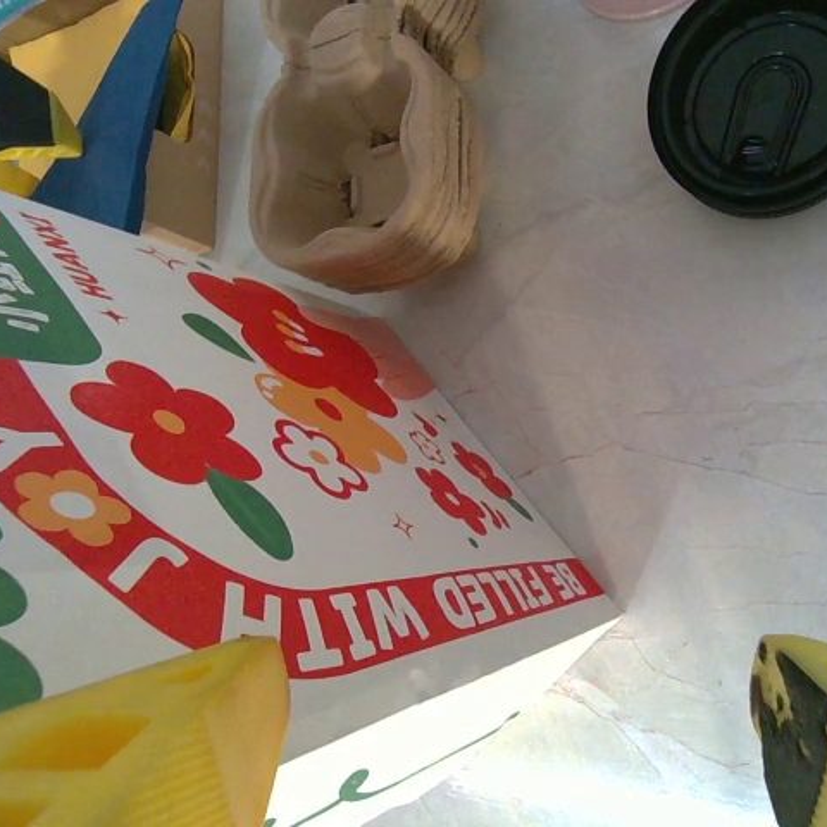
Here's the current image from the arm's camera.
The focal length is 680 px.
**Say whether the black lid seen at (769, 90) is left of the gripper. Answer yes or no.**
no

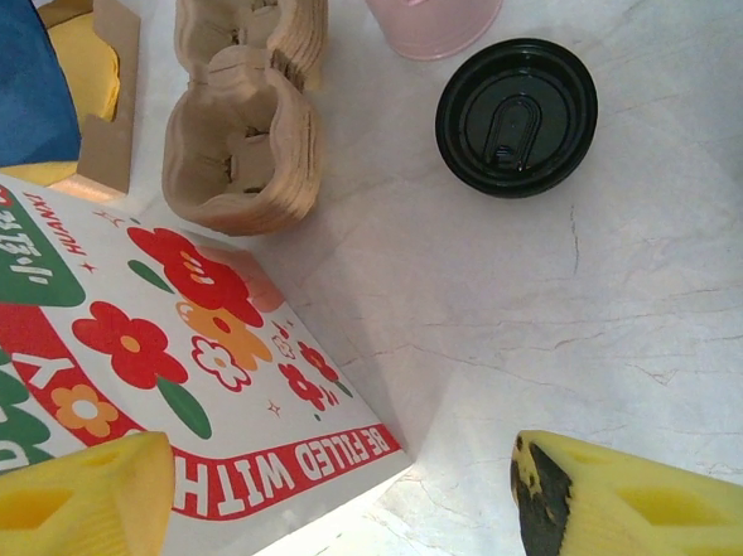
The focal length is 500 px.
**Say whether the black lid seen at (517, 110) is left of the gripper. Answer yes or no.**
no

